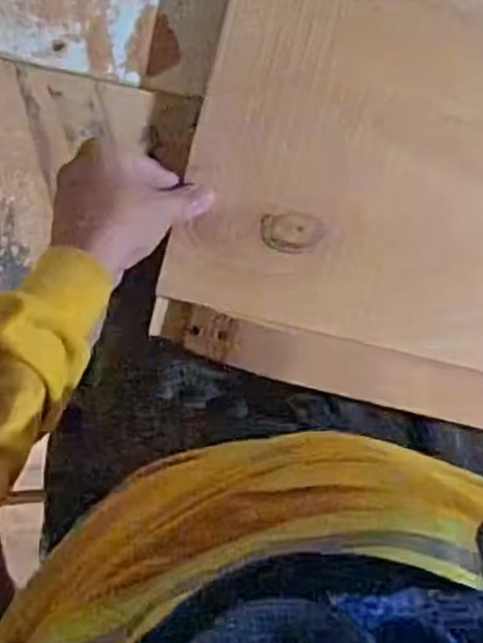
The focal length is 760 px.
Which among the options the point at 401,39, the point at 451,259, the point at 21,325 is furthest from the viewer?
the point at 451,259

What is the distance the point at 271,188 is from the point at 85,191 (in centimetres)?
13.7

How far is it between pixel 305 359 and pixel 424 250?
4.61 inches

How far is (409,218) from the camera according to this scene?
557mm

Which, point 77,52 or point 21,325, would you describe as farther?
point 77,52

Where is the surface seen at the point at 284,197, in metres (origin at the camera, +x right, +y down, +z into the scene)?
(0.030, -0.088, 0.535)

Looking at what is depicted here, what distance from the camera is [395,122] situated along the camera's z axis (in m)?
0.53

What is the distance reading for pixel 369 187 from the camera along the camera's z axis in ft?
1.79

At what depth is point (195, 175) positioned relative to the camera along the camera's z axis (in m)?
0.52

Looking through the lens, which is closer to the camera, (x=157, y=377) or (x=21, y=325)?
(x=21, y=325)

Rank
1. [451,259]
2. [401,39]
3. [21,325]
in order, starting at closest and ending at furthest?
[21,325] → [401,39] → [451,259]

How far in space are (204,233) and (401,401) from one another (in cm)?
18.0

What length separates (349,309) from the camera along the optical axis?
56.1cm

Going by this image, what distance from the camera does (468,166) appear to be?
55.0 centimetres

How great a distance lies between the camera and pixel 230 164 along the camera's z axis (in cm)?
52.1

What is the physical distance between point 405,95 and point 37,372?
0.32 meters

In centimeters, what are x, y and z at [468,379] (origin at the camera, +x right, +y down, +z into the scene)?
(15.6, 3.8, 55.3)

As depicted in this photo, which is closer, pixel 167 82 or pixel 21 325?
pixel 21 325

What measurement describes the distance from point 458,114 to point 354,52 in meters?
0.09

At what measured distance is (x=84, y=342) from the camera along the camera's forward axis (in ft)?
1.40

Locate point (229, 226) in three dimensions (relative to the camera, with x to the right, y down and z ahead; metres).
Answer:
(-0.009, -0.067, 0.532)

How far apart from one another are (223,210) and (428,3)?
0.20 metres

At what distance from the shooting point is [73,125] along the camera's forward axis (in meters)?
1.25
